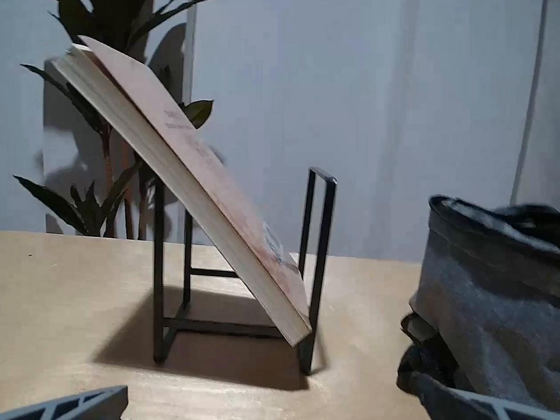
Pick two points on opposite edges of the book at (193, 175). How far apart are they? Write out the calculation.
Physical size ≈ 21.4 cm
Edge pixels: (82, 44), (307, 310)
Size in the image = √((307 − 82)² + (310 − 44)²) = 348 px
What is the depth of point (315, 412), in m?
0.267
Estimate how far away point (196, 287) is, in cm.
45.0
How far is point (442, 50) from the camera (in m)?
1.481
